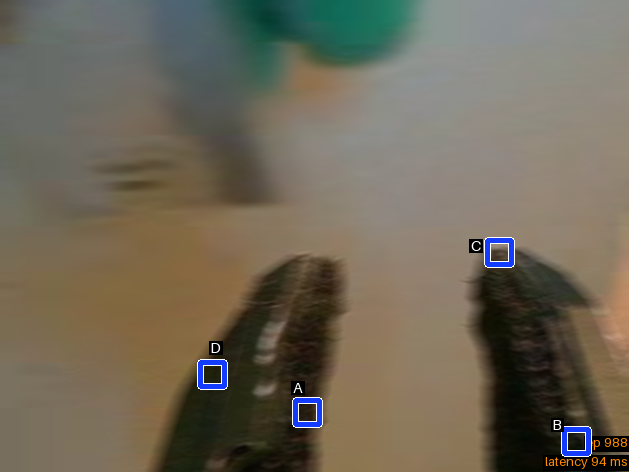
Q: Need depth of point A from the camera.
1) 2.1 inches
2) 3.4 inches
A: 2
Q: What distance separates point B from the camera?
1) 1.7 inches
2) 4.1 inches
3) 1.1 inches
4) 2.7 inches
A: 4
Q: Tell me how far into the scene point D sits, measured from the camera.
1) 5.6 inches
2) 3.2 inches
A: 2
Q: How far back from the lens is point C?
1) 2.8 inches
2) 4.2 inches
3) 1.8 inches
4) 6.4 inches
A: 2
